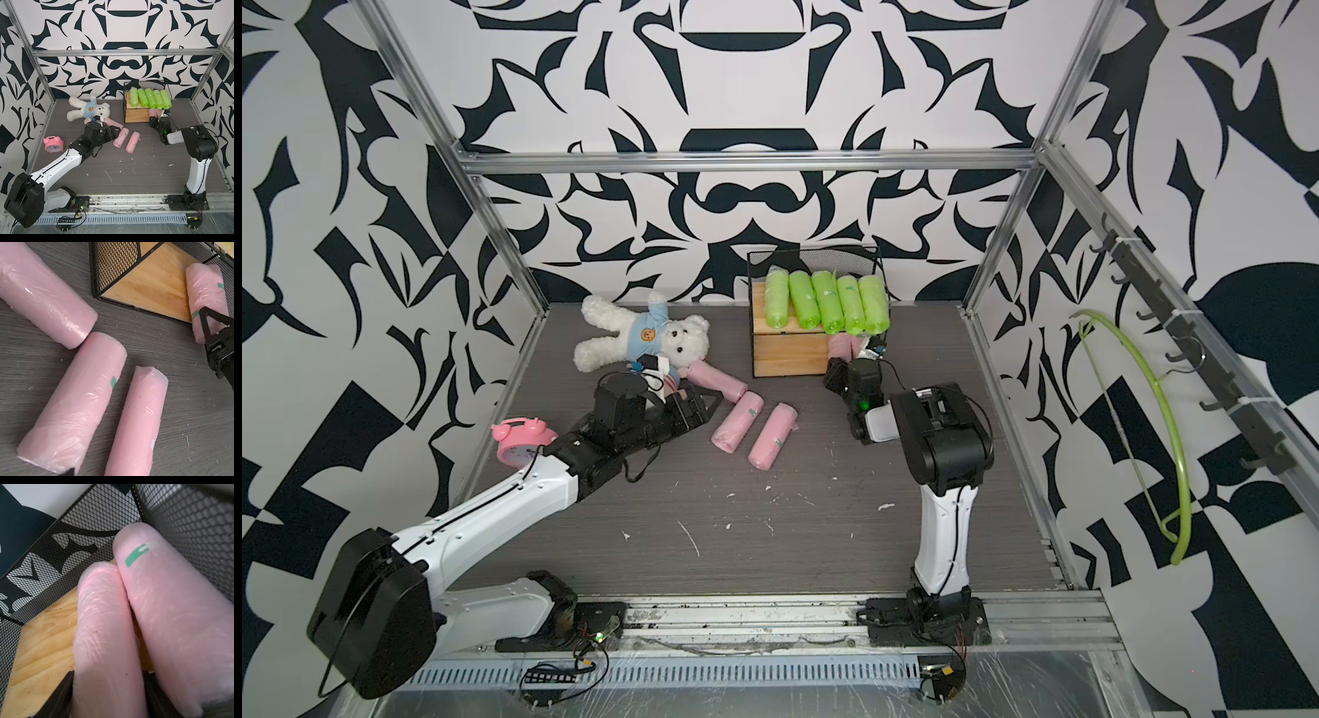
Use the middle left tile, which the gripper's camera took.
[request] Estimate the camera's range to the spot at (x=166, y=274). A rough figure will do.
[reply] 41 cm or so.
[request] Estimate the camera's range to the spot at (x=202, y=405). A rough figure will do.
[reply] 41 cm or so.
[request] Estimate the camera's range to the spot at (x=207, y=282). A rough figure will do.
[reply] 41 cm or so.
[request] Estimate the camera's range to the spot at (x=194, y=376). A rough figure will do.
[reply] 41 cm or so.
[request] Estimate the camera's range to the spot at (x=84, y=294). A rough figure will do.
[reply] 31 cm or so.
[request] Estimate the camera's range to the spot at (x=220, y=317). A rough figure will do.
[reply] 35 cm or so.
